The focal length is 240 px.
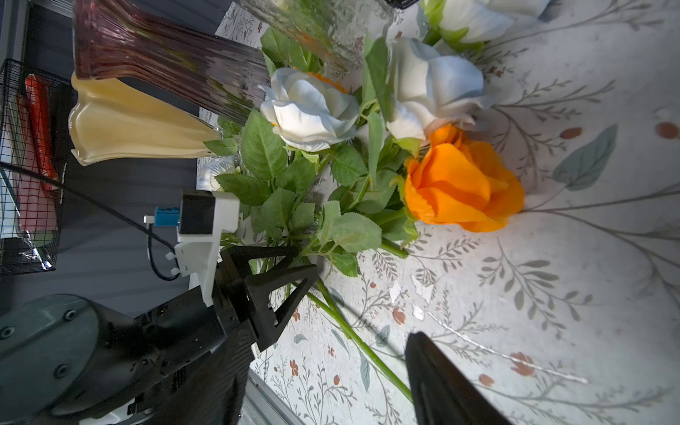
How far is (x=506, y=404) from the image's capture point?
145 millimetres

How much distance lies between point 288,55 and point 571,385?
0.360m

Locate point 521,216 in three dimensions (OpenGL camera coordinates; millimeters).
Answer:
(116, -5, -144)

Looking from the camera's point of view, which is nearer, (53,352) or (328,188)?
(53,352)

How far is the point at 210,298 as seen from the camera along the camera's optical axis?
20.5 centimetres

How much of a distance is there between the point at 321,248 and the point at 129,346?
0.527ft

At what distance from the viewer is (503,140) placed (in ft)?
0.501

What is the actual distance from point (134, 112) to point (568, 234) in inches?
19.74

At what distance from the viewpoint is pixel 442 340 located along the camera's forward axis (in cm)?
17.4

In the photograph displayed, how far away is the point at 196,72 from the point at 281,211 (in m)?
0.179

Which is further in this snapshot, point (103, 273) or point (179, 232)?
point (103, 273)

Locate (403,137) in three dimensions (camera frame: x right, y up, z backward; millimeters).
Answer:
(44, 39, -142)

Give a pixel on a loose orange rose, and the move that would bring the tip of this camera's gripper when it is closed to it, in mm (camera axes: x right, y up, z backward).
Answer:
[463,184], offset (68, 62, -27)

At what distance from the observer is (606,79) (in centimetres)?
12.2

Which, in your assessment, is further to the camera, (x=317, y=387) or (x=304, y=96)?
(x=317, y=387)

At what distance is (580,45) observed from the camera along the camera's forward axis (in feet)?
0.423

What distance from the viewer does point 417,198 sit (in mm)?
131

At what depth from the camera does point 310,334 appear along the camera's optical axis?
28.6 centimetres
